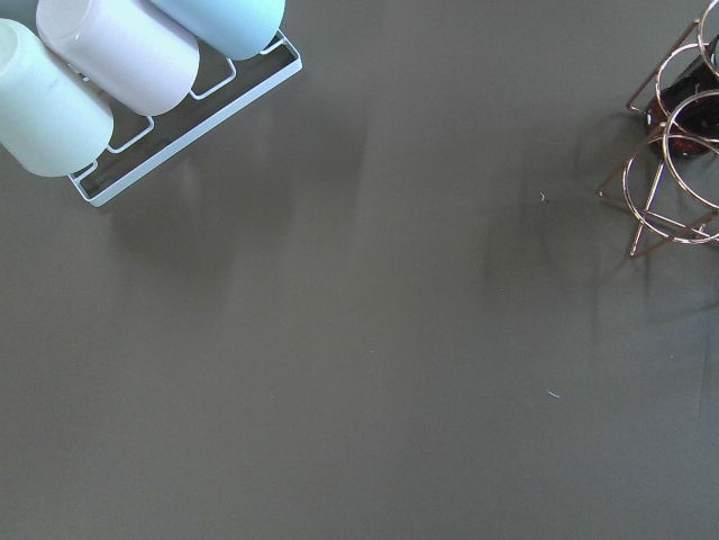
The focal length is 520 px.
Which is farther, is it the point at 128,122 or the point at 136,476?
the point at 128,122

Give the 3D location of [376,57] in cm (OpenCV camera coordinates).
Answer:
(1.6, -20.1, 48.9)

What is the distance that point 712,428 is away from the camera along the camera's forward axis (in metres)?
0.399

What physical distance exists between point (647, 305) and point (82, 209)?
488mm

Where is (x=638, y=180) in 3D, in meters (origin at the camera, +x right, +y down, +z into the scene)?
(0.240, -0.080, 0.450)

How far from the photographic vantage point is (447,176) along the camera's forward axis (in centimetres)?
45.7

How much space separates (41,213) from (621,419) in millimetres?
516

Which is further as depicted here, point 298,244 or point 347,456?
point 298,244

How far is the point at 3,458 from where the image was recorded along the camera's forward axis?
0.411m

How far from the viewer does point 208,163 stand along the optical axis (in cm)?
46.8

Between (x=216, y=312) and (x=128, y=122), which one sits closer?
(x=216, y=312)

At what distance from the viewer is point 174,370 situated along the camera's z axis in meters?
0.424

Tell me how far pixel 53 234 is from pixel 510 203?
399mm

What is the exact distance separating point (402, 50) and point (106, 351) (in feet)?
1.228

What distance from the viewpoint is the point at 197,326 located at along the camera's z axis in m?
0.432

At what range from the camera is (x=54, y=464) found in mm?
409

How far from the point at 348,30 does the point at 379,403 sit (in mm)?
344

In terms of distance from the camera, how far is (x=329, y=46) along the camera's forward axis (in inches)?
19.43

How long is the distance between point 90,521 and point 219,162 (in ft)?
1.010

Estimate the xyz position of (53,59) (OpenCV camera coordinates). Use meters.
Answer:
(-0.195, -0.136, 0.331)

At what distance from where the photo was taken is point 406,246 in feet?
1.453
